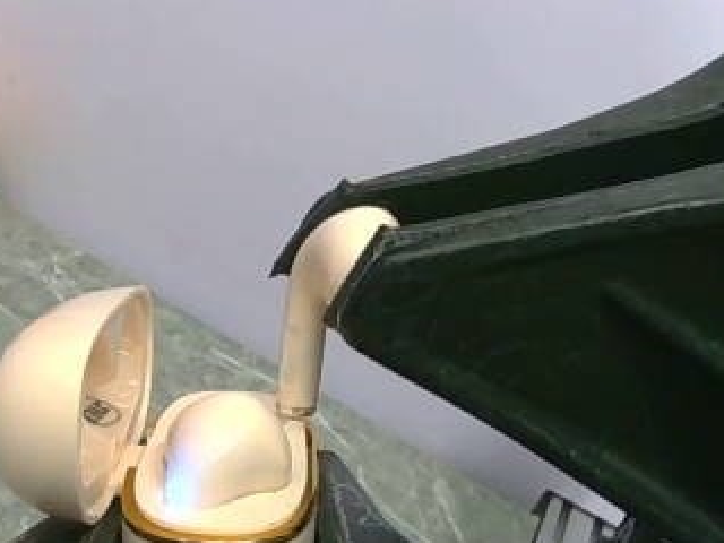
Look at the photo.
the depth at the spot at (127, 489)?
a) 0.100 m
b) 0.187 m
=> a) 0.100 m
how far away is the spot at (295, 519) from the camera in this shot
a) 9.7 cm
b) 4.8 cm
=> a) 9.7 cm
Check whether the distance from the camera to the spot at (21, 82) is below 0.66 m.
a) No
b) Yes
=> a) No
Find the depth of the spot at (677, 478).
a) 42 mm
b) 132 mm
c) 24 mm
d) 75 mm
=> b) 132 mm
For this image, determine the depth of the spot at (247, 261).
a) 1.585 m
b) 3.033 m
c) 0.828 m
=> c) 0.828 m
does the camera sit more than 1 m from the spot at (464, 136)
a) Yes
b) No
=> b) No
